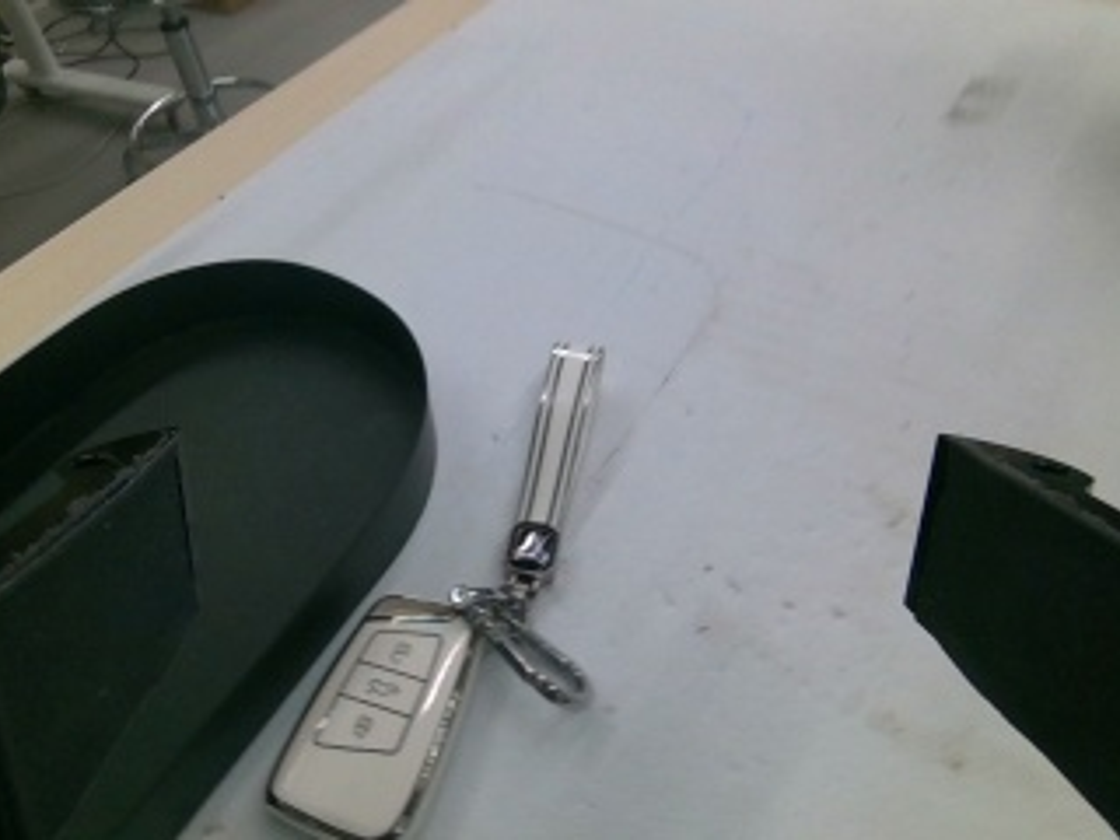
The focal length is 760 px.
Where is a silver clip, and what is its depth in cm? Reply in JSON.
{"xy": [488, 607], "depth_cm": 21.9}
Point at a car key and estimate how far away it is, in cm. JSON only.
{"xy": [358, 764], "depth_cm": 19.5}
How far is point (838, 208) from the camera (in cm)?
34.3
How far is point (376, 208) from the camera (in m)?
0.37
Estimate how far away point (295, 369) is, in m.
0.30
